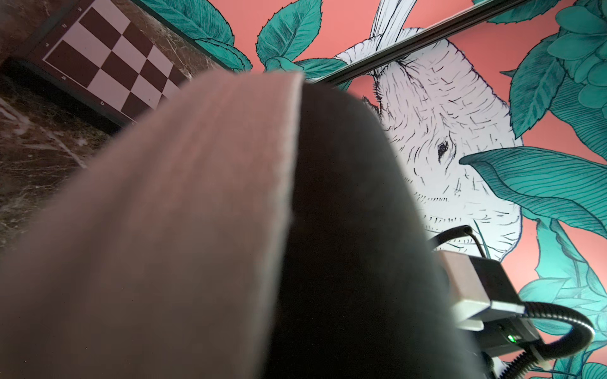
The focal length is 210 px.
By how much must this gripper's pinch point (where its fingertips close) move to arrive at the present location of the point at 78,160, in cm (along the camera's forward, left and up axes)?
(12.3, 22.6, 7.3)

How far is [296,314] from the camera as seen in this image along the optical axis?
0.05m

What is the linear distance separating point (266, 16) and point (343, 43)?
0.804ft

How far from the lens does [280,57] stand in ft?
1.97

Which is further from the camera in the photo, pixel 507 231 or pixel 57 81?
pixel 507 231

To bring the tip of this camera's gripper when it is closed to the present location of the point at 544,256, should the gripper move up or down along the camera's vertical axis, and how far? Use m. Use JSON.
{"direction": "down", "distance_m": 0.124}

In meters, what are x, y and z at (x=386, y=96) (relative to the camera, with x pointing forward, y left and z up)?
(0.697, -0.290, 0.269)

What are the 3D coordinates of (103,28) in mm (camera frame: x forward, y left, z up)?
(244, 224, 168)

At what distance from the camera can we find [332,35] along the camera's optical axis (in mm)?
573

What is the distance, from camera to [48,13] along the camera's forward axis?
0.737 ft

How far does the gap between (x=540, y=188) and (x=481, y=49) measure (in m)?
0.39

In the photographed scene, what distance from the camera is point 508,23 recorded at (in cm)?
57.9

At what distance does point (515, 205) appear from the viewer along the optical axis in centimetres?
56.5

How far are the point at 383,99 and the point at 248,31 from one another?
456mm

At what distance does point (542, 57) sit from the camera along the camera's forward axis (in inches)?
21.69

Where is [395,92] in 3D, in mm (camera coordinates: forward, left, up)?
(687, -316, 277)

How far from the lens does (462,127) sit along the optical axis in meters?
0.61

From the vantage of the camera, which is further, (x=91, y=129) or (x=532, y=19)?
(x=532, y=19)

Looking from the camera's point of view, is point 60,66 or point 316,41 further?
point 316,41

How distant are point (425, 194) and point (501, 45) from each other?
0.43 meters

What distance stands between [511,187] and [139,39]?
0.86 m

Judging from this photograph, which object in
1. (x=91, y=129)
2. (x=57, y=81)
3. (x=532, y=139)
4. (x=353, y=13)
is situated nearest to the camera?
(x=57, y=81)

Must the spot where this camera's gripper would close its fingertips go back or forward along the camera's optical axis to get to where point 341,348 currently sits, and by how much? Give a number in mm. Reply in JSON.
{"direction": "back", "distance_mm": 45}

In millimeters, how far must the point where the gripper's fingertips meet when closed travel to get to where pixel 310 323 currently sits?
46

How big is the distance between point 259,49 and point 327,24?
0.18 m

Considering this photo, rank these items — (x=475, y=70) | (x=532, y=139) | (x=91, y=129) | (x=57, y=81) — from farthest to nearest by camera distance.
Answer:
(x=475, y=70)
(x=532, y=139)
(x=91, y=129)
(x=57, y=81)

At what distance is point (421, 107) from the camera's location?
65.7 cm
